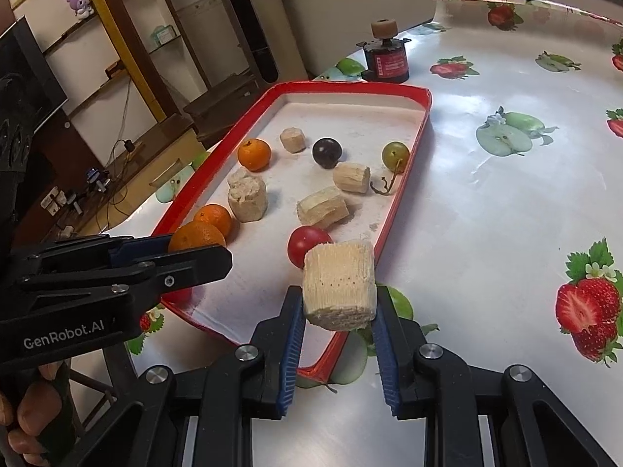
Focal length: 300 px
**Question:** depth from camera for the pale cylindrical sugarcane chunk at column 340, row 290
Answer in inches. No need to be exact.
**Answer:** around 4in

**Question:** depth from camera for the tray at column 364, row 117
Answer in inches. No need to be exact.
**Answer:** around 13in

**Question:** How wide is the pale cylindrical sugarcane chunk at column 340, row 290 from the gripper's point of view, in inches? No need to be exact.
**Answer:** around 1in

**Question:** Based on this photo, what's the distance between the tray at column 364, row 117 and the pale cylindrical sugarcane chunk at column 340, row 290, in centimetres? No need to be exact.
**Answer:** around 26cm

